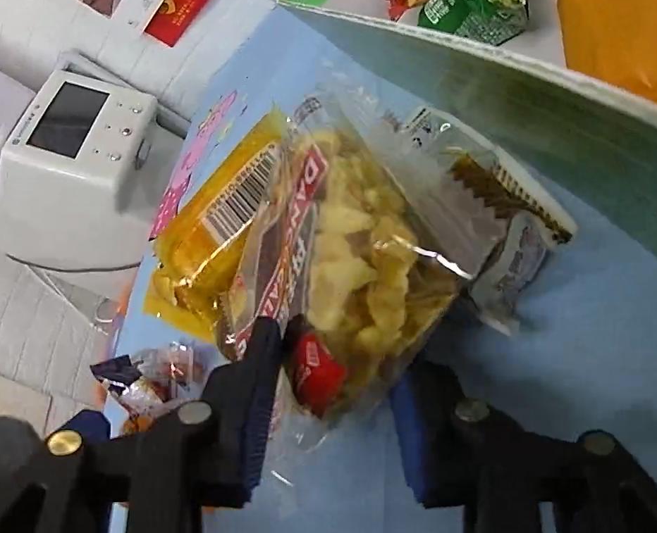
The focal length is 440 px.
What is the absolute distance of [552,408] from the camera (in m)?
0.098

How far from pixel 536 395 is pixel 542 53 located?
0.405 feet

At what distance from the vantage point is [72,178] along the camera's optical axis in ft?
1.893

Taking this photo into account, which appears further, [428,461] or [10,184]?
[10,184]

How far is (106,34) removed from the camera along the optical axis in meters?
0.597

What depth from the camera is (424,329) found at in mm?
101

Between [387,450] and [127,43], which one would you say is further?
[127,43]

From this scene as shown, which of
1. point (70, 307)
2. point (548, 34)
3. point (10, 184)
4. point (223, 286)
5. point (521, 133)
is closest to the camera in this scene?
point (521, 133)

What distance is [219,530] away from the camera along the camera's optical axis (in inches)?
7.27

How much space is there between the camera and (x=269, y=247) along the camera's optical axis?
13.8 cm

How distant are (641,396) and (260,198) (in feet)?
0.537

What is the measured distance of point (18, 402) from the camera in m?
0.784

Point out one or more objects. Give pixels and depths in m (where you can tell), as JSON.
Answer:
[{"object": "green box", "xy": [631, 215]}, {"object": "clear galette packet", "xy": [350, 258]}, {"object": "barcoded yellow packet", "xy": [216, 215], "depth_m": 0.196}]

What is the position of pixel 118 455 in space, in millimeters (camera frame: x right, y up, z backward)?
(-42, -39, -74)

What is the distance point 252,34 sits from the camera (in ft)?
1.944

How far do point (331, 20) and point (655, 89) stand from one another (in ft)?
0.372

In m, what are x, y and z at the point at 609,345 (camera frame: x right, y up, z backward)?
(0.070, -0.022, -0.091)

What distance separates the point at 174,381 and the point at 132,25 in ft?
1.922
